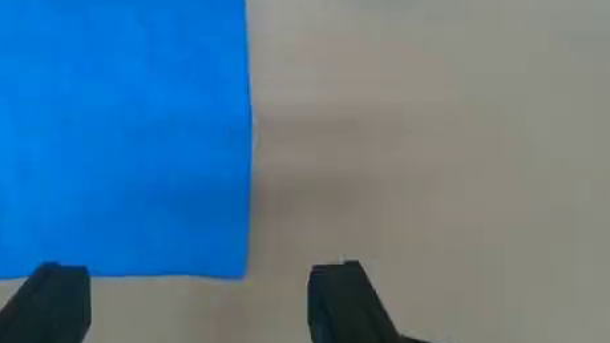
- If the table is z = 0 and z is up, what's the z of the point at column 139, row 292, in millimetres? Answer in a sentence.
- Its height is 0 millimeters.
